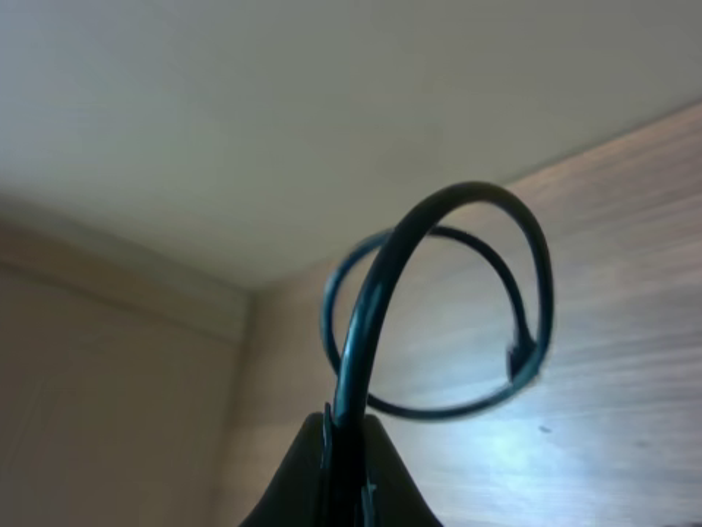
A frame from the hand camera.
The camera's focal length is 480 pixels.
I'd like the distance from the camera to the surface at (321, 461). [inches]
I'd estimate 2.8 inches.

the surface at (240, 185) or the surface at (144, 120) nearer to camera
The surface at (144, 120) is the nearer one.

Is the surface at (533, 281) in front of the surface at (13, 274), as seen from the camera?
yep

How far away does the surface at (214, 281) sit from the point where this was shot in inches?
Somewhere near 36.5 inches.

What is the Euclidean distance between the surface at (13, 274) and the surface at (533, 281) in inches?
approx 30.1 inches

